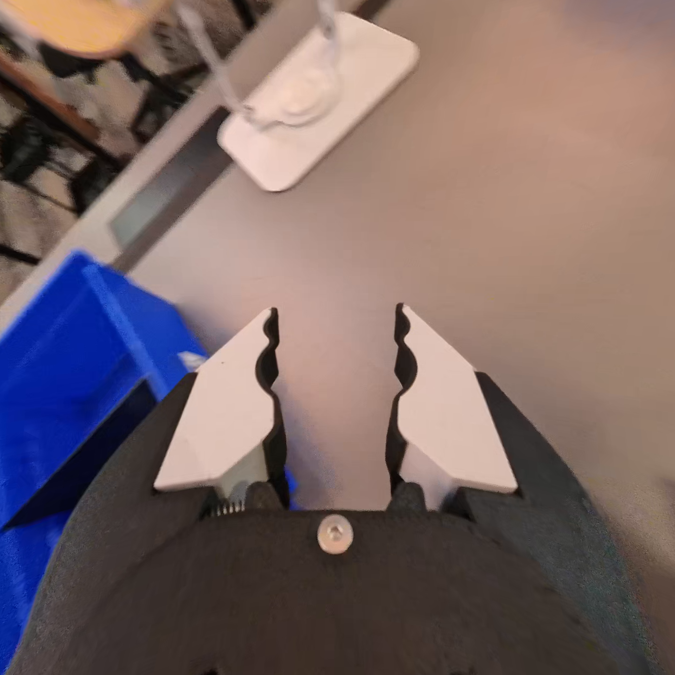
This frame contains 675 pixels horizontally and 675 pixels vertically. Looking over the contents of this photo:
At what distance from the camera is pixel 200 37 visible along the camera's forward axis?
249mm

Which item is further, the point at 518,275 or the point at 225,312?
the point at 225,312

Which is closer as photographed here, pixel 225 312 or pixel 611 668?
pixel 611 668

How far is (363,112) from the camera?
312 millimetres

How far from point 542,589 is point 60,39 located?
1.208 ft

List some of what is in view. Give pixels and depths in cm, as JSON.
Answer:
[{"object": "blue bin", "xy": [72, 365], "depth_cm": 32.0}]

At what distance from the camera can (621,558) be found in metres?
0.167

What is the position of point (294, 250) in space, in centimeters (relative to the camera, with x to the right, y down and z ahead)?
(-4.7, -9.4, 30.5)

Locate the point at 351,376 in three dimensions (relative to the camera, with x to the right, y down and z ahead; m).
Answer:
(0.013, 0.034, 0.250)

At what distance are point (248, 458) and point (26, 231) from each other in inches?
118.92

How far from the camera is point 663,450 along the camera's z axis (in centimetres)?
17.2

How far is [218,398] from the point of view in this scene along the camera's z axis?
81 millimetres

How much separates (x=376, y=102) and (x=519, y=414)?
14.35 inches

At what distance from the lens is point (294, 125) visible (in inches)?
13.47

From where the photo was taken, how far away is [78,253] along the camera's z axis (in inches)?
10.20

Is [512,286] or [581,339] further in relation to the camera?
[512,286]

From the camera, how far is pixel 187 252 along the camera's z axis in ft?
1.185

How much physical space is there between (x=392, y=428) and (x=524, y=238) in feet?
0.758
